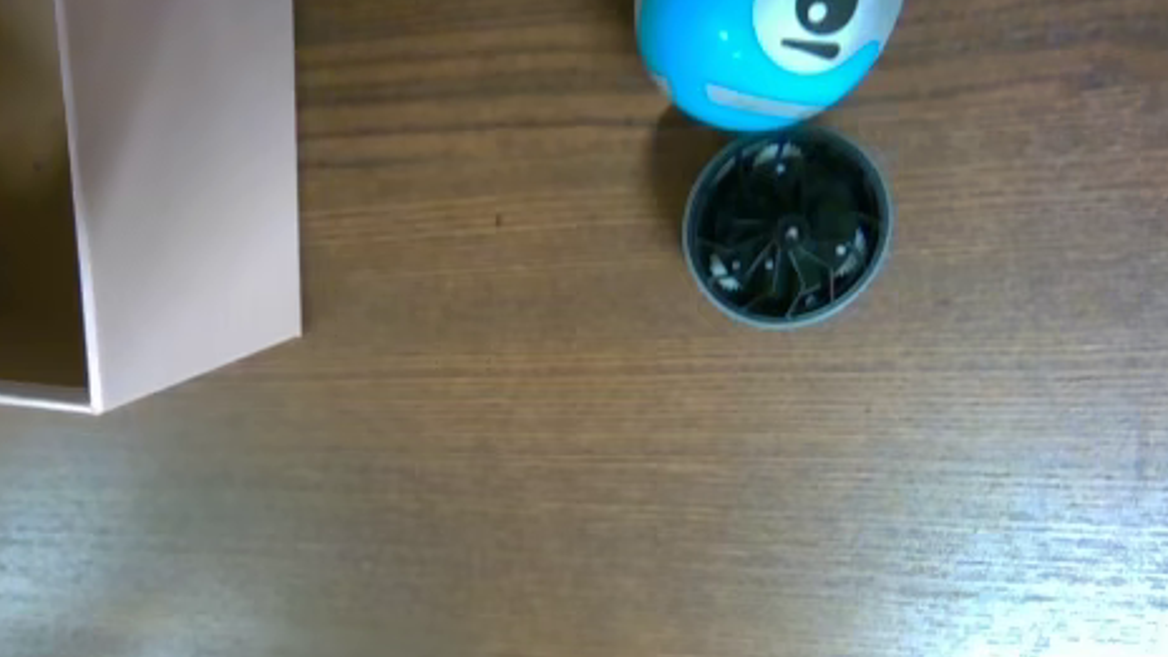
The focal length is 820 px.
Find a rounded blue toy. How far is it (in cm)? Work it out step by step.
Location: (761, 41)
Opposite edges: (640, 50), (879, 50)
Size in pixels = 879 − 640 = 239 px
Actual size ≈ 5.3 cm
Depth = focal length × actual size / size in pixels = 820 × 5.3 / 239 = 18.2 cm
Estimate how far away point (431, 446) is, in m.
0.28
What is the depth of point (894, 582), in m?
0.26
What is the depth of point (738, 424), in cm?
25.5
